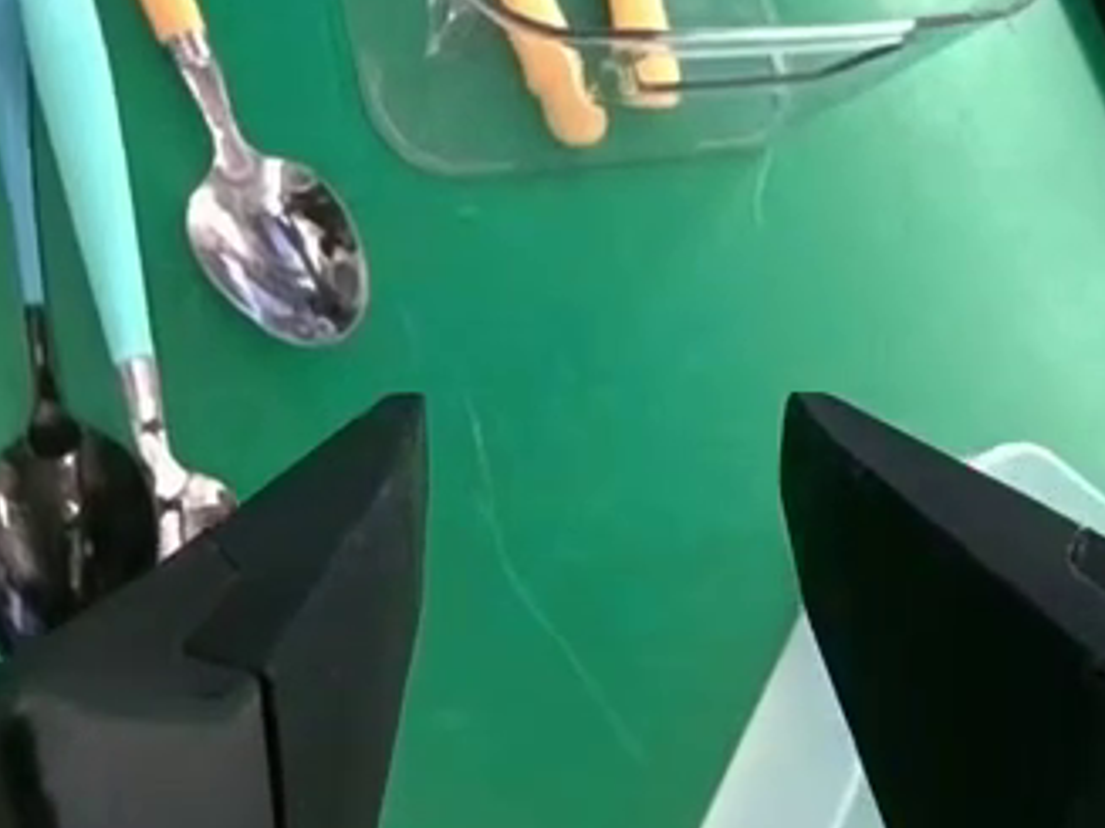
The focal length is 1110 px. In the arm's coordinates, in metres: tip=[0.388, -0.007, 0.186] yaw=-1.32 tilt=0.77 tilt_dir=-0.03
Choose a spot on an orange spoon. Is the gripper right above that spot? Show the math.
Orange spoon: pixel (180, 1)
Spot straight below the gripper: (377, 600)
Error right in the picture ~ -0.064 m
Error up in the picture ~ 0.156 m
Picture right, in the arm's axes = (cos(yaw), sin(yaw)) = (cos(-1.32), sin(-1.32)) = (0.248, -0.969)
Picture up, in the arm's axes = (-sin(yaw), cos(yaw)) = (0.969, 0.248)
Move = error right * picture right + error up * picture up = -0.064 * (0.248, -0.969) + 0.156 * (0.969, 0.248) = (0.135, 0.101) m
Goal = tip + move = (0.388, -0.007) + (0.135, 0.101) = (0.523, 0.094) m
Length of the move = sqrt(0.135**2 + 0.101**2) = 0.169 m
Lined up (within 0.02 m)? 0.169 >= 0.02, so no
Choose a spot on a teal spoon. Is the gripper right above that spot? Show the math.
Teal spoon: pixel (99, 170)
Spot straight below the gripper: (377, 600)
Error right in the picture ~ -0.078 m
Error up in the picture ~ 0.102 m
Picture right, in the arm's axes = (cos(yaw), sin(yaw)) = (cos(-1.32), sin(-1.32)) = (0.248, -0.969)
Picture up, in the arm's axes = (-sin(yaw), cos(yaw)) = (0.969, 0.248)
Move = error right * picture right + error up * picture up = -0.078 * (0.248, -0.969) + 0.102 * (0.969, 0.248) = (0.079, 0.101) m
Goal = tip + move = (0.388, -0.007) + (0.079, 0.101) = (0.467, 0.094) m
Length of the move = sqrt(0.079**2 + 0.101**2) = 0.128 m
Lined up (within 0.02 m)? 0.128 >= 0.02, so no
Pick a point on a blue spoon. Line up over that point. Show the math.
Blue spoon: pixel (1, 106)
Spot straight below the gripper: (377, 600)
Error right in the picture ~ -0.106 m
Error up in the picture ~ 0.120 m
Picture right, in the arm's axes = (cos(yaw), sin(yaw)) = (cos(-1.32), sin(-1.32)) = (0.248, -0.969)
Picture up, in the arm's axes = (-sin(yaw), cos(yaw)) = (0.969, 0.248)
Move = error right * picture right + error up * picture up = -0.106 * (0.248, -0.969) + 0.120 * (0.969, 0.248) = (0.090, 0.132) m
Goal = tip + move = (0.388, -0.007) + (0.090, 0.132) = (0.478, 0.125) m
Length of the move = sqrt(0.090**2 + 0.132**2) = 0.160 m
Lined up before the move (within 0.02 m)? 0.160 >= 0.02, so no
